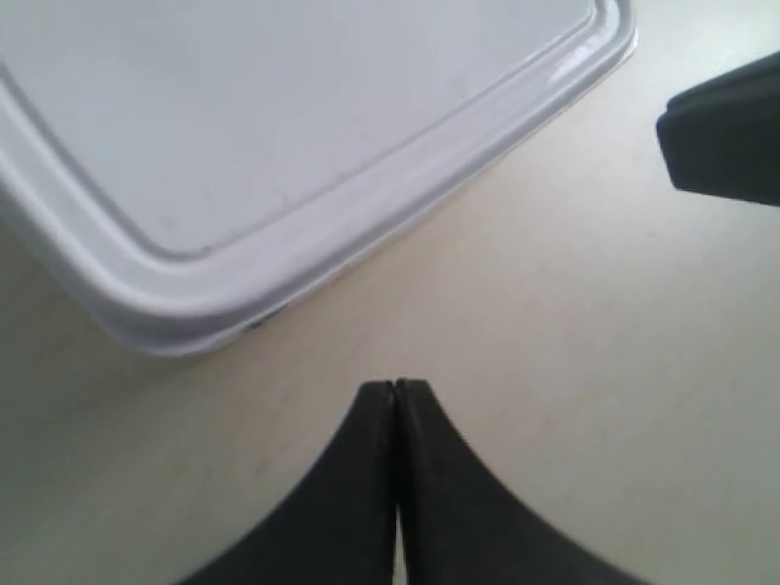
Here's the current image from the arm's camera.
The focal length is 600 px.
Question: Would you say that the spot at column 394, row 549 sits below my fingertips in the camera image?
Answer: yes

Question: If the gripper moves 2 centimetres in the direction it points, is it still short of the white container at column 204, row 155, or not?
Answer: yes

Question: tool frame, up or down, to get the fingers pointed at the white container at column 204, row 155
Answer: up

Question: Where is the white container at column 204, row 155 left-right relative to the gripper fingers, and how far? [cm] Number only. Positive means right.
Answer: -4.2

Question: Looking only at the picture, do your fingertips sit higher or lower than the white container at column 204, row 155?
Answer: lower

